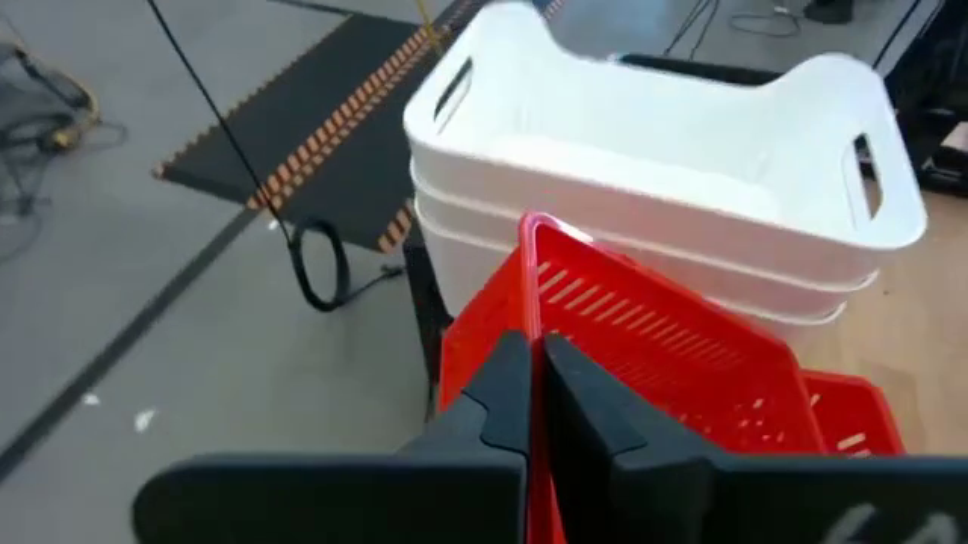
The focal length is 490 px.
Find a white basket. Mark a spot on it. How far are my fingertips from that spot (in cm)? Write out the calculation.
Where the fingertips would meet: pixel (533, 361), depth ~ 11.0 cm
White basket: pixel (693, 165), depth ~ 30.4 cm
Forward = object depth - fingertip depth = 30.4 - 11.0 = 19.4 cm
Right of the fingertips ~ 11.8 cm
Down from the fingertips ~ -8.8 cm
Total distance = sqrt(forward**2 + right**2 + down**2) = sqrt(19.4**2 + 11.8**2 + (-8.8)**2) = 24.4 cm
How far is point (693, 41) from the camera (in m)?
2.63
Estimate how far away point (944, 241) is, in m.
0.54
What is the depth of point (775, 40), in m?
2.61
